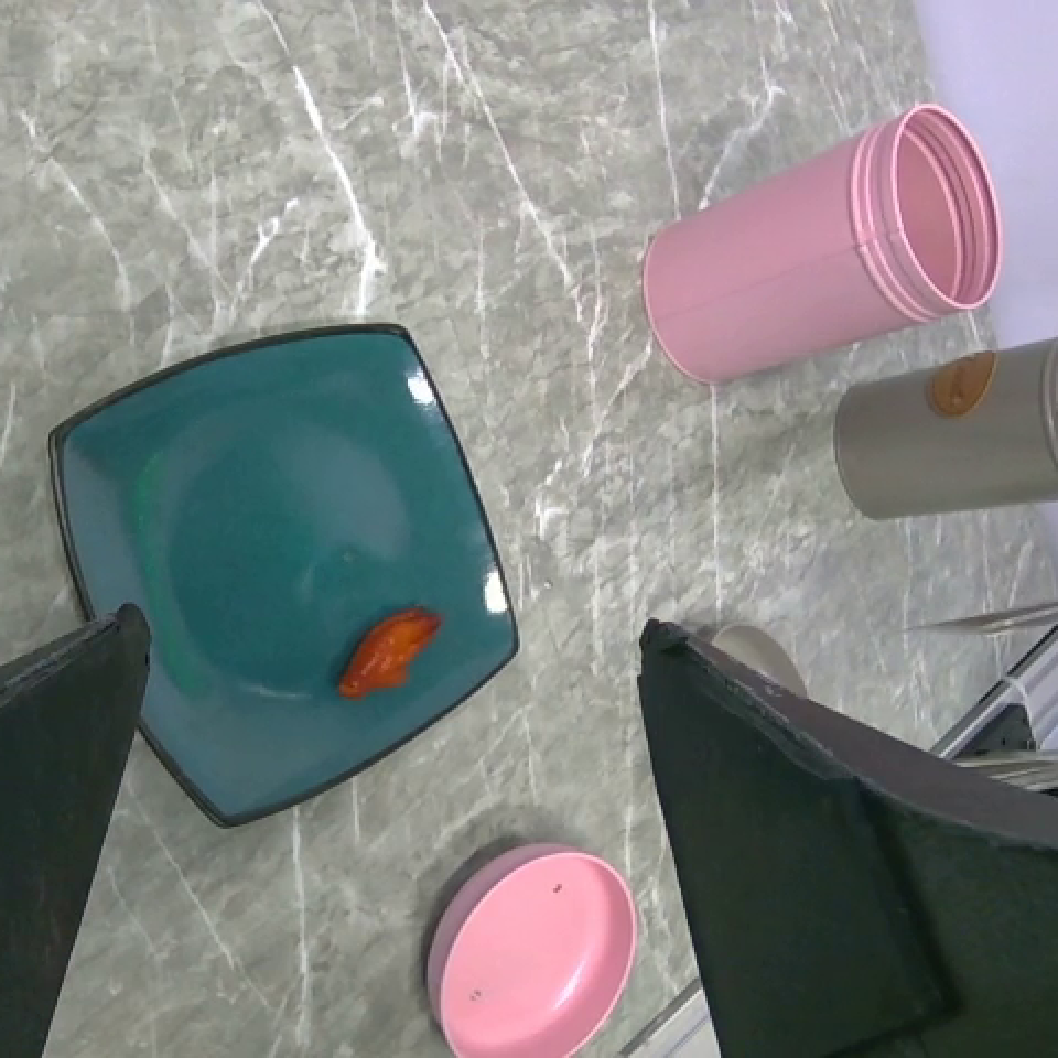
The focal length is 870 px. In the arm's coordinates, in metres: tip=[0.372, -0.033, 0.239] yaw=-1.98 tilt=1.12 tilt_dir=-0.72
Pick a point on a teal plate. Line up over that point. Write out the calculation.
Teal plate: at (274, 494)
Going straight down, the gripper lands at: (107, 649)
Gap right in the picture ≈ 0.062 m
Gap up in the picture ≈ 0.066 m
Picture right, in the arm's axes = (cos(yaw), sin(yaw)) = (cos(-1.98), sin(-1.98)) = (-0.398, -0.917)
Picture up, in the arm's axes = (-sin(yaw), cos(yaw)) = (0.917, -0.398)
Move = gap right × picture right + gap up × picture up = 0.062 × (-0.398, -0.917) + 0.066 × (0.917, -0.398) = (0.036, -0.083) m
New position = tip + move = (0.372, -0.033) + (0.036, -0.083) = (0.408, -0.116) m
Length of the move = √(0.036² + (-0.083)²) = 0.090 m
Lined up before moving (within 0.02 m)? 0.090 ≥ 0.02, so no
